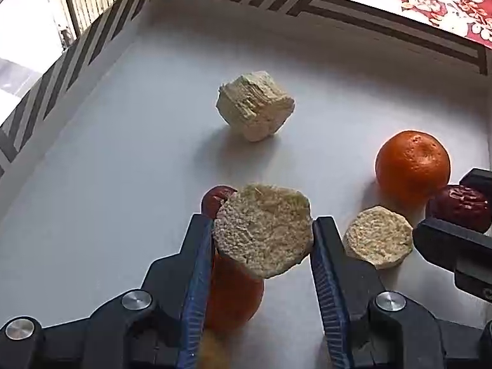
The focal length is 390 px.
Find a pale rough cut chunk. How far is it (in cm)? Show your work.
Pixel: (252, 103)
Opposite edges: (231, 82), (278, 129)
Apparent size = √((278 - 231)² + (129 - 82)²) = 66 px
Actual size ≈ 3.1 cm
Depth = focal length × actual size / apparent size = 390 × 3.1 / 66 = 18.3 cm
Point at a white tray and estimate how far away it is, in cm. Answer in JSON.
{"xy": [115, 172], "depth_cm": 17.1}
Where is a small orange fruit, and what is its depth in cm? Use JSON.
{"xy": [411, 164], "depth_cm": 15.2}
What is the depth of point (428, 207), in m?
0.133
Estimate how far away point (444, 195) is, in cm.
12.9
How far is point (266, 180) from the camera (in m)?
0.175
